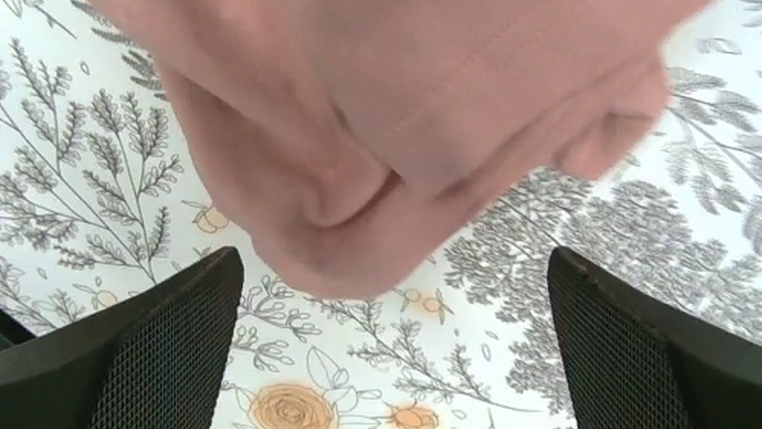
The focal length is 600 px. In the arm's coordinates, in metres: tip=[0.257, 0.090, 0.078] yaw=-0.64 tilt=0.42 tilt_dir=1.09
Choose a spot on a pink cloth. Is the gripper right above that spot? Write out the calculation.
Pink cloth: pixel (393, 8)
Where the gripper would land: (402, 197)
Gap right in the image ≈ -0.002 m
Gap up in the image ≈ 0.057 m
Image right, in the arm's axes = (cos(yaw), sin(yaw)) = (cos(-0.64), sin(-0.64)) = (0.802, -0.597)
Image up, in the arm's axes = (-sin(yaw), cos(yaw)) = (0.597, 0.802)
Move = gap right * image right + gap up * image up = -0.002 * (0.802, -0.597) + 0.057 * (0.597, 0.802) = (0.032, 0.047) m
Goal = tip + move = (0.257, 0.090) + (0.032, 0.047) = (0.289, 0.137) m
Distance to move = sqrt(0.032^2 + 0.047^2) = 0.057 m
Lined up (within 0.02 m)? 0.057 >= 0.02, so no
